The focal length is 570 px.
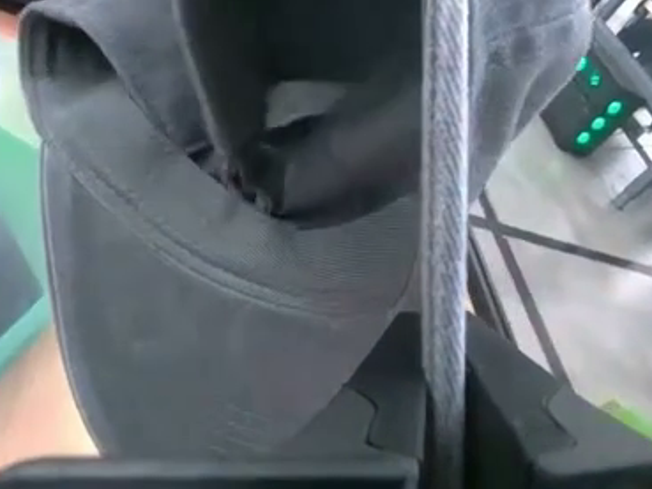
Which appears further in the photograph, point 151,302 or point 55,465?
point 151,302

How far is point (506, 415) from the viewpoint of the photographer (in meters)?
0.064

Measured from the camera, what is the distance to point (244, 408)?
5.66 inches

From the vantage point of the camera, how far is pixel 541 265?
2.349 metres

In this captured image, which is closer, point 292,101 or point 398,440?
point 398,440

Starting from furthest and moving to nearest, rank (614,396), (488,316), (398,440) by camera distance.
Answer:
(614,396)
(488,316)
(398,440)

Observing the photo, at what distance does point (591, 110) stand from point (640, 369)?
153.7cm

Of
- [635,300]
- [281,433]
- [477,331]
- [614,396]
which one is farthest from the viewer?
[635,300]

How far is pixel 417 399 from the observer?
0.225 ft

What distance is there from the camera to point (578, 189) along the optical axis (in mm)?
2987

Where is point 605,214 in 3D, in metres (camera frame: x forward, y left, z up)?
(2.955, -1.493, 0.160)

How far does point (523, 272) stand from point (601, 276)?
1.776 feet

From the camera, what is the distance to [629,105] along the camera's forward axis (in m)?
2.999

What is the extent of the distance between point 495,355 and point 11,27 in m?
0.569

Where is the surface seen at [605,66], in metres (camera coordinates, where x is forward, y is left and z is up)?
(3.062, -1.551, 0.991)

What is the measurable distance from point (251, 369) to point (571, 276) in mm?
2522

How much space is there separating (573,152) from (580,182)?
0.236m

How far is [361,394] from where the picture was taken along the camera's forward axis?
0.070 m

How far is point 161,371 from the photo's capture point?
15.0 centimetres

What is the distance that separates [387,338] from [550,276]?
2.429m

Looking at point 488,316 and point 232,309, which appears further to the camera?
point 488,316

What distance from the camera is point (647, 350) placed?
91.58 inches

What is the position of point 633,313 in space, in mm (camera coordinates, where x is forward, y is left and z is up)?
(2467, -1378, -309)
